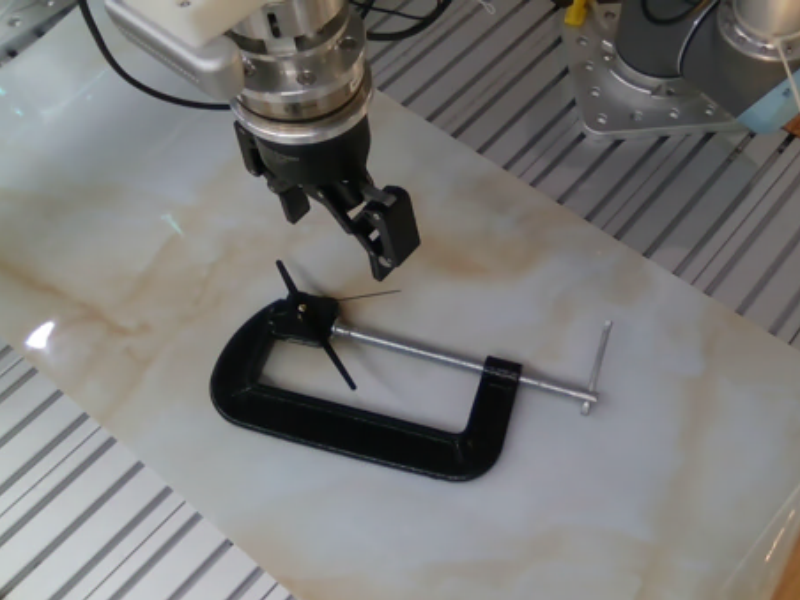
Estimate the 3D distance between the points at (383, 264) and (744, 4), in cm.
46.8
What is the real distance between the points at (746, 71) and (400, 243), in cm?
47.5
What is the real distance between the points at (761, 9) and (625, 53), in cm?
22.7
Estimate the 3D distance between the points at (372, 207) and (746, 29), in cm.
48.9
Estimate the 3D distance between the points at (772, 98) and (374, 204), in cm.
51.3
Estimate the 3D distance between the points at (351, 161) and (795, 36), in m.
0.511
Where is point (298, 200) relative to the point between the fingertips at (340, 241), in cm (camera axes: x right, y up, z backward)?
-3.3, 3.2, 0.1
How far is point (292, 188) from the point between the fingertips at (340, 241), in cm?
5.5
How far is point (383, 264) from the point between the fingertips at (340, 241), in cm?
5.8
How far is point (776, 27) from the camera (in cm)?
80.1
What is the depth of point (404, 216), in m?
0.559
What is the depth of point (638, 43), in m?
0.966
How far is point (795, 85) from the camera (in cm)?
84.4
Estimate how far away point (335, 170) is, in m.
0.527
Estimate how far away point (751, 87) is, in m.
0.868
